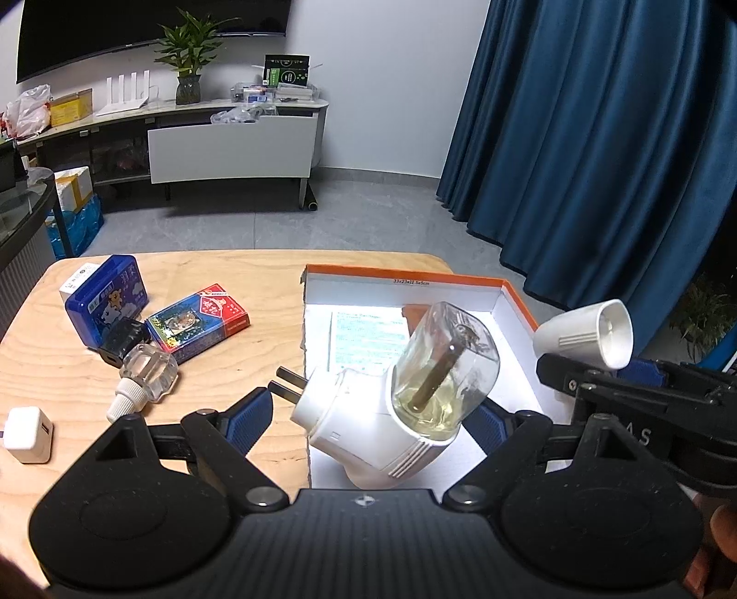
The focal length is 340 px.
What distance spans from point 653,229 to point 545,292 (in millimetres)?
492

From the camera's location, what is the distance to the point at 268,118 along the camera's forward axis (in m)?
0.97

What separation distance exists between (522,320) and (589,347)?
19.3 centimetres

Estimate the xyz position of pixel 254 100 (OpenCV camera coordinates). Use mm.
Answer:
(-406, -787, 1021)

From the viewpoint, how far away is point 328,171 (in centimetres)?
161.1

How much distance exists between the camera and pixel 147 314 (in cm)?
29.9

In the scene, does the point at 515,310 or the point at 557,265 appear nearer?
the point at 515,310

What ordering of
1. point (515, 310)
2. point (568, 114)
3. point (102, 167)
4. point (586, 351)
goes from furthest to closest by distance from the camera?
point (102, 167) > point (568, 114) > point (515, 310) > point (586, 351)

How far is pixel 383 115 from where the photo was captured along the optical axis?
1440mm

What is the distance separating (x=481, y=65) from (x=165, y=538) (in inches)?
67.12

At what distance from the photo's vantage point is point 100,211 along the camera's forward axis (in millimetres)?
1002

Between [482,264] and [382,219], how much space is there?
45.9cm

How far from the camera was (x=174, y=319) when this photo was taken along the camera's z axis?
0.27 metres

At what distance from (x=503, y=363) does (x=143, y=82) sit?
1.65 meters

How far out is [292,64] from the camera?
1.11 meters

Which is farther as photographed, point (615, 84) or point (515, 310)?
point (615, 84)

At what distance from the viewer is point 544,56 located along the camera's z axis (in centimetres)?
86.9

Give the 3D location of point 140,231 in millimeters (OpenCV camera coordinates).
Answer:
(-852, -321, 1058)

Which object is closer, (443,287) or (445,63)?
(443,287)

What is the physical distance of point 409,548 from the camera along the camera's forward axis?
1.80 inches

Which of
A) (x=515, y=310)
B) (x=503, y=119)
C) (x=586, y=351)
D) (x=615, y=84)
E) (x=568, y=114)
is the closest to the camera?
(x=586, y=351)

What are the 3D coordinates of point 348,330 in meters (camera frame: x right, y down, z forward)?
(-0.014, 0.011, 0.282)

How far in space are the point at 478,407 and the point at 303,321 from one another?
0.23m
